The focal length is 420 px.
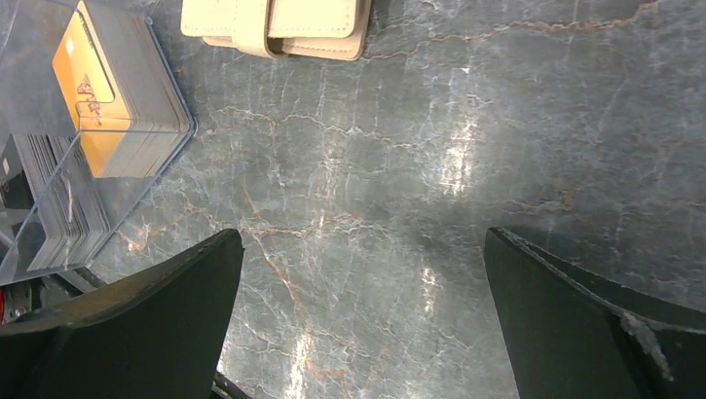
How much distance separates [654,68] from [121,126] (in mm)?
233

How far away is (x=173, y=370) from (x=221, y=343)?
0.031 meters

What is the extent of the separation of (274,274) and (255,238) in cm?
2.2

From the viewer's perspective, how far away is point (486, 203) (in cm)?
15.2

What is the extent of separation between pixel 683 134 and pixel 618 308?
0.073 meters

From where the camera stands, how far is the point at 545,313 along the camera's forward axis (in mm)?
100

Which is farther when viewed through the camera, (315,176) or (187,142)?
(187,142)

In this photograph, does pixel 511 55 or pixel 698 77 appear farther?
pixel 511 55

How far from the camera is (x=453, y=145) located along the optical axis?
0.158 m

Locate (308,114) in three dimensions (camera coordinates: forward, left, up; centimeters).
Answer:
(19.8, 2.1, 4.0)

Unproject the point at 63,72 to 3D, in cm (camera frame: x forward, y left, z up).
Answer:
(26.1, 17.8, 7.9)

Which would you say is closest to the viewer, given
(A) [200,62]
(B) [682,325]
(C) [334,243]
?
(B) [682,325]

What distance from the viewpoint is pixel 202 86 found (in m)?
0.244

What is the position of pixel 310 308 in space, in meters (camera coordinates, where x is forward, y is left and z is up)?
(0.210, 0.021, -0.053)

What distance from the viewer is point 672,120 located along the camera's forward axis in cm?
11.8

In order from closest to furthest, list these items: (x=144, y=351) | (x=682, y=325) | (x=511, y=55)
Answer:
(x=682, y=325)
(x=144, y=351)
(x=511, y=55)

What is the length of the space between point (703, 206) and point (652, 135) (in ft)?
0.079

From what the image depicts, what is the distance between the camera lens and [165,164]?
0.266m

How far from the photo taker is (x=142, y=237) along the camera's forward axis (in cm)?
29.8

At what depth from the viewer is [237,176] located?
0.232 m

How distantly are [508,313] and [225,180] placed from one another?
0.169 meters

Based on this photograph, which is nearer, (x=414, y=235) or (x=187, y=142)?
(x=414, y=235)

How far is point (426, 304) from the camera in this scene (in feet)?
0.562
